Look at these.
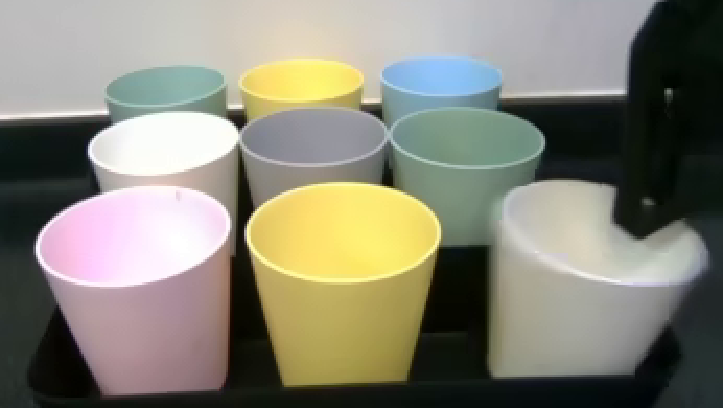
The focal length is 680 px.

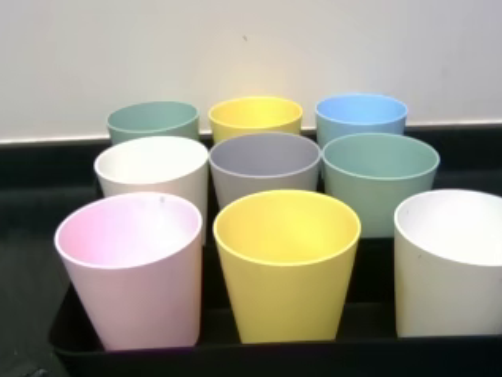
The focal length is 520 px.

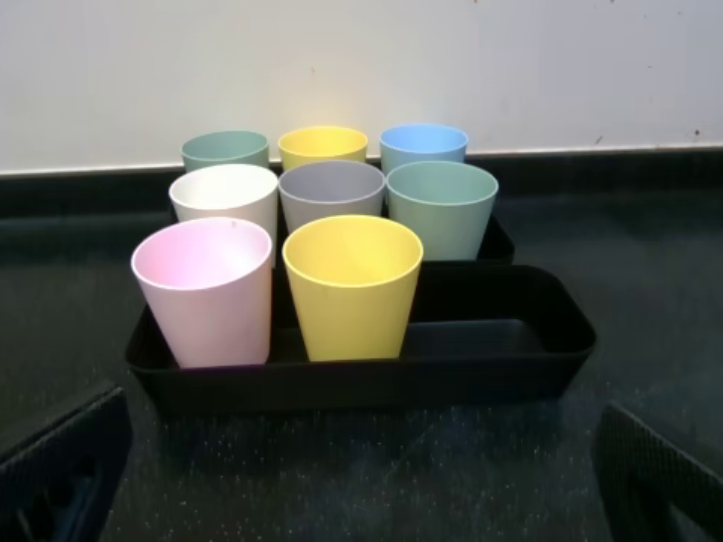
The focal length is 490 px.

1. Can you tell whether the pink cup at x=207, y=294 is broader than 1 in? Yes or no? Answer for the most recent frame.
Yes
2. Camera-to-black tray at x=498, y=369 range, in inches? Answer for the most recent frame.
10.4
